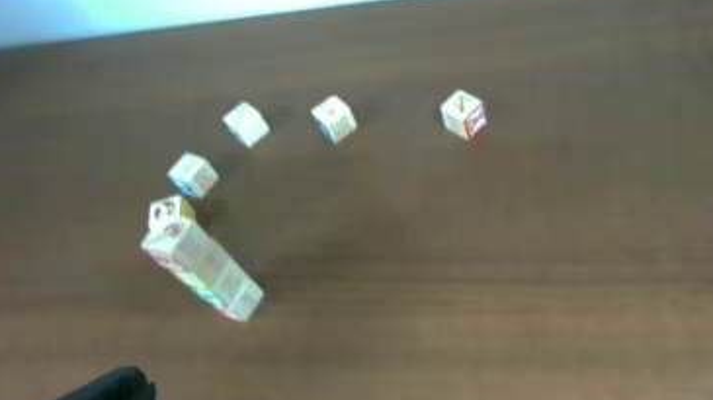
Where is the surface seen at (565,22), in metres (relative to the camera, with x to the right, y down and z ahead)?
(0.232, -0.198, 0.672)

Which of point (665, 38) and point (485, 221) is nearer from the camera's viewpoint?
point (485, 221)

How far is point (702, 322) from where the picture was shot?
17.13 inches

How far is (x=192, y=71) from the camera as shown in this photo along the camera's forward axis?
822 mm

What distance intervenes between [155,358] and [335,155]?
0.807 ft

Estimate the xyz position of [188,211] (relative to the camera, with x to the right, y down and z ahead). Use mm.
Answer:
(-160, 10, 653)

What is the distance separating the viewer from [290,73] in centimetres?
76.1

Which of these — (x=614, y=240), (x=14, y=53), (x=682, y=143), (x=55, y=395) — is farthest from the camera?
(x=14, y=53)

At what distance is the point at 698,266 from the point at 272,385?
1.141 ft

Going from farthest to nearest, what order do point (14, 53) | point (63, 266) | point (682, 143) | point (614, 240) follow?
point (14, 53) > point (63, 266) > point (682, 143) > point (614, 240)

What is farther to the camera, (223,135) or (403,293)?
(223,135)

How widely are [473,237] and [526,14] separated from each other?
305 millimetres

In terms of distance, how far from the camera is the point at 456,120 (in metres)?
0.600

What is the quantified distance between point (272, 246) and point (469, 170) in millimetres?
196

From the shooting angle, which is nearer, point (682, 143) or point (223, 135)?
point (682, 143)

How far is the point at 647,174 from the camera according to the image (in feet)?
1.719

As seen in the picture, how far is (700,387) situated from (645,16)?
1.340 feet

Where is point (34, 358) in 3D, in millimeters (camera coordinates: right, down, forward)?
(-281, 139, 618)

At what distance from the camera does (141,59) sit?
870mm

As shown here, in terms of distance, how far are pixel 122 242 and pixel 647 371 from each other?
50.5 centimetres

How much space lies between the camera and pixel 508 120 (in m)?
0.612

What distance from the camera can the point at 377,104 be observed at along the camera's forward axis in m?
0.682

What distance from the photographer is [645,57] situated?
0.605 metres
